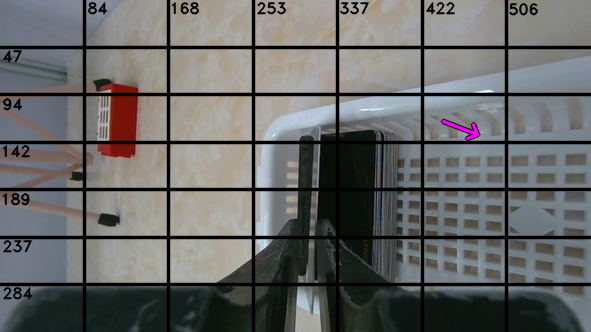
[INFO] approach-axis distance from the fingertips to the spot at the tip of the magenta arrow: 3.3 cm
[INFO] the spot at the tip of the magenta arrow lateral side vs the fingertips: Right
